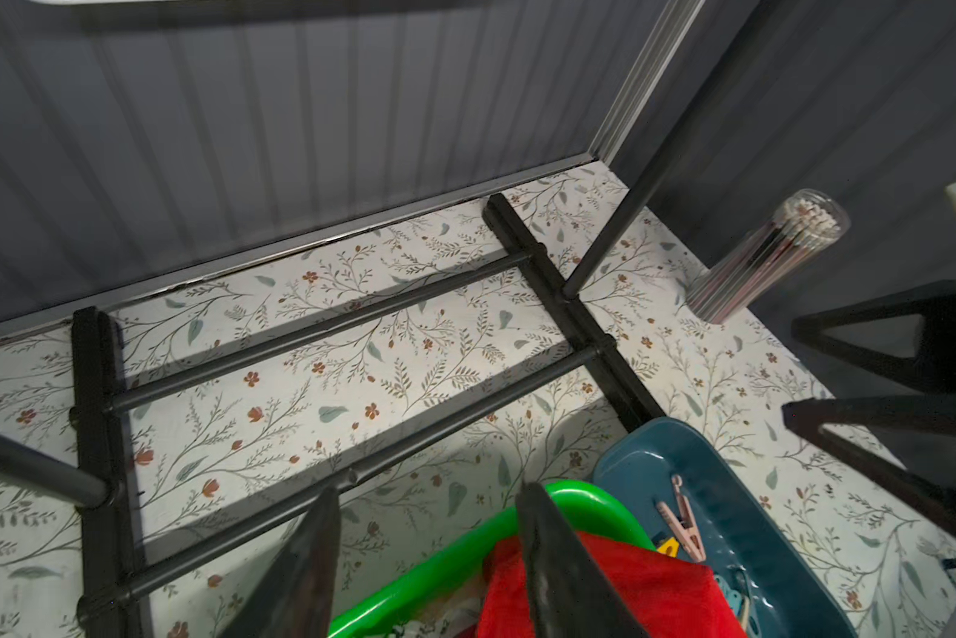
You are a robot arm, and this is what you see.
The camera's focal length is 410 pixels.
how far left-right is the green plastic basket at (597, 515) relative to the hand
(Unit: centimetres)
right by 14.9 cm
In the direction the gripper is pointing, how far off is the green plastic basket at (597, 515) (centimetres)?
17.1 cm
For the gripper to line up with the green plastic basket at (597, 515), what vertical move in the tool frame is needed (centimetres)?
down by 25.6 cm
